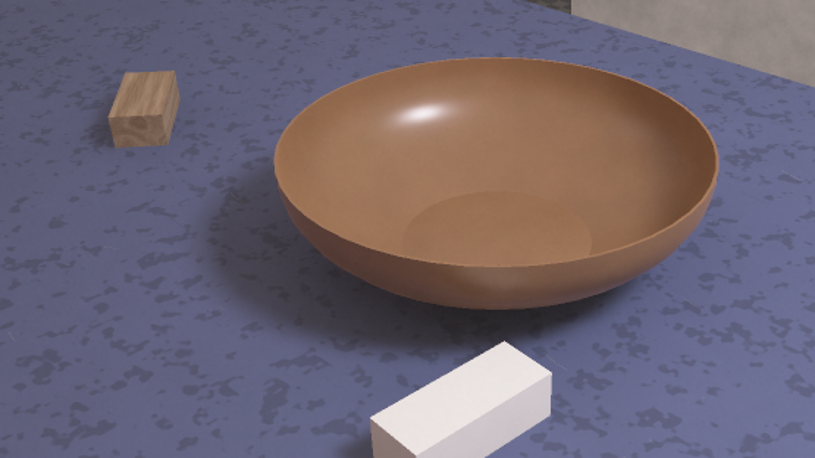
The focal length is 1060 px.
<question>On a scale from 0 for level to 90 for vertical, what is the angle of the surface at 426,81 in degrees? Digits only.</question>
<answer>78</answer>
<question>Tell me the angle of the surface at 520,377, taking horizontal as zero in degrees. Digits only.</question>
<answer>0</answer>
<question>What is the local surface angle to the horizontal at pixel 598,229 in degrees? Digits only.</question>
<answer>22</answer>
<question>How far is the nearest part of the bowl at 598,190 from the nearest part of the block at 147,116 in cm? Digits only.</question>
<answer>12</answer>
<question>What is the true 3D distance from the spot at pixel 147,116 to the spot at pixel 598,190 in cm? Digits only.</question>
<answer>26</answer>
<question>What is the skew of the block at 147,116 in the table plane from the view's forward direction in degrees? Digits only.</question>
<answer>1</answer>
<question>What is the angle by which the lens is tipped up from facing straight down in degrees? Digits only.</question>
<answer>58</answer>
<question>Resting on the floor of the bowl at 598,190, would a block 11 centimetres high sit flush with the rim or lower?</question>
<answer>no</answer>
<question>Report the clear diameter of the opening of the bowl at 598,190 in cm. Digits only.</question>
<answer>21</answer>
